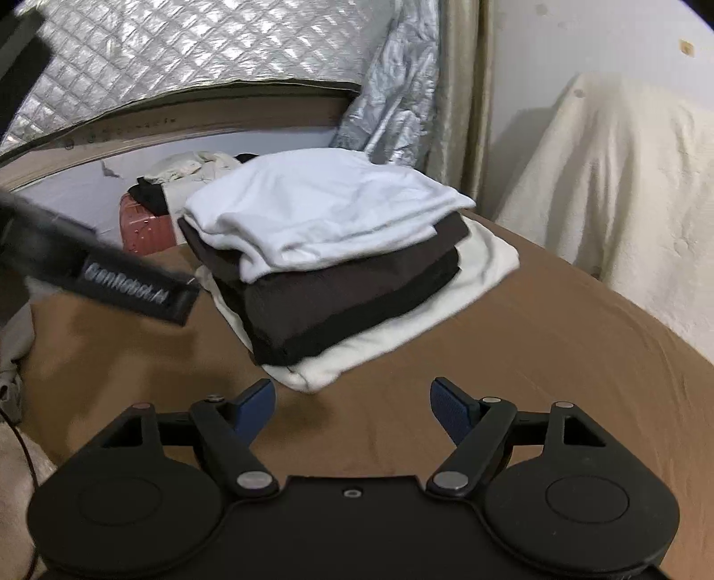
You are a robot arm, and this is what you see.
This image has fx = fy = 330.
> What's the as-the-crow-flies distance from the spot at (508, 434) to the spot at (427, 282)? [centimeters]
36.3 cm
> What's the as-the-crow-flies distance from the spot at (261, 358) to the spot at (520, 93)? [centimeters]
142.1 cm
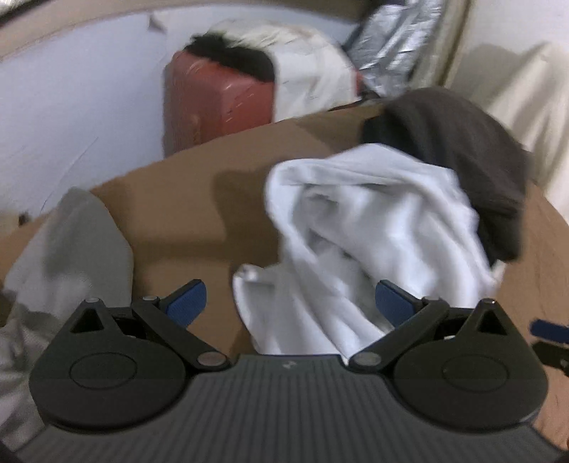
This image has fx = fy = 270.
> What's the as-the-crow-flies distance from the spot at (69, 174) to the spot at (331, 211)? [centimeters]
73.8 cm
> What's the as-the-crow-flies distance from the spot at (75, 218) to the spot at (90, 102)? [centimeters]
46.2 cm
